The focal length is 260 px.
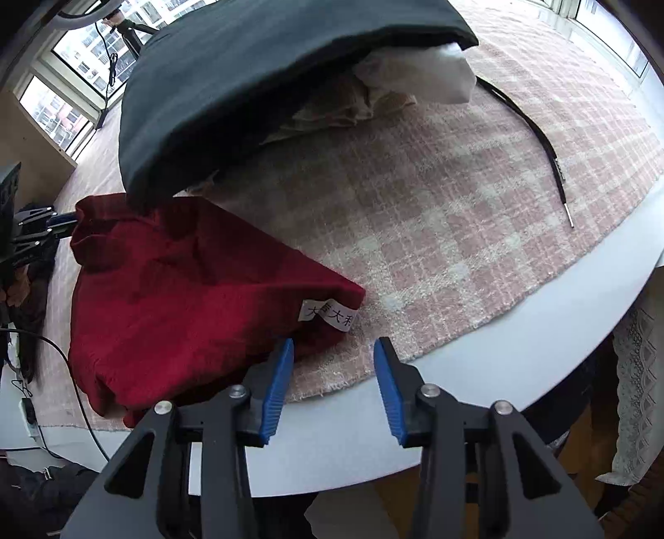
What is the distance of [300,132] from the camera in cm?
17.4

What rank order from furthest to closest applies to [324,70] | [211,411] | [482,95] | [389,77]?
[482,95], [389,77], [324,70], [211,411]

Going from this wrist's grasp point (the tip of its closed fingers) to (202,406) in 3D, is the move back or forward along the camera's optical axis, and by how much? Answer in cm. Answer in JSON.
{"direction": "back", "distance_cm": 5.8}

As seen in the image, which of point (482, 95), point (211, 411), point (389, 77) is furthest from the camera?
point (482, 95)

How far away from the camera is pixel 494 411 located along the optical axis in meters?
0.06

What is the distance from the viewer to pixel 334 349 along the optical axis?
145 millimetres

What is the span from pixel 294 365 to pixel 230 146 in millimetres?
135

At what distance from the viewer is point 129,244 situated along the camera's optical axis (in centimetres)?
18.2

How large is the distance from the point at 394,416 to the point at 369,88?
19.3 centimetres

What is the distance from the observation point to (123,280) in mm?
175

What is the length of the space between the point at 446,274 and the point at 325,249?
7.6 centimetres

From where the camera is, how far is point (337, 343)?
14.2cm

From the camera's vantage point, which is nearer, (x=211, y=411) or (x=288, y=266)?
(x=211, y=411)

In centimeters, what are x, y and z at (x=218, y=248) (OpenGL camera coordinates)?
(-7.9, 1.9, -16.3)

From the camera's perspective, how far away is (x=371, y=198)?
0.16m

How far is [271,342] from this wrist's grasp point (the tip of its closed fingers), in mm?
34

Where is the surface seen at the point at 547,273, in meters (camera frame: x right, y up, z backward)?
(0.145, 0.001, -0.125)

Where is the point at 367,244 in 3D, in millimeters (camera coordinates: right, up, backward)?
(22, 19, -154)

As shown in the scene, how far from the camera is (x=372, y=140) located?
168 millimetres

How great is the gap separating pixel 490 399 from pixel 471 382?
0.02 metres

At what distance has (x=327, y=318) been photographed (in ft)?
0.45

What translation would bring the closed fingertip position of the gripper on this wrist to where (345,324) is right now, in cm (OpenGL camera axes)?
(0.7, 1.0, -0.9)

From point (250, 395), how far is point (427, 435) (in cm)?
5.8

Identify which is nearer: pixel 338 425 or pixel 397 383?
pixel 397 383

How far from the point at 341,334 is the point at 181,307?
0.12m

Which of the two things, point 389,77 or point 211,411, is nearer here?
point 211,411

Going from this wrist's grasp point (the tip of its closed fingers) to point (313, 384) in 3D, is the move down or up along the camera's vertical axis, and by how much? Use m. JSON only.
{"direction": "down", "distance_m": 0.029}
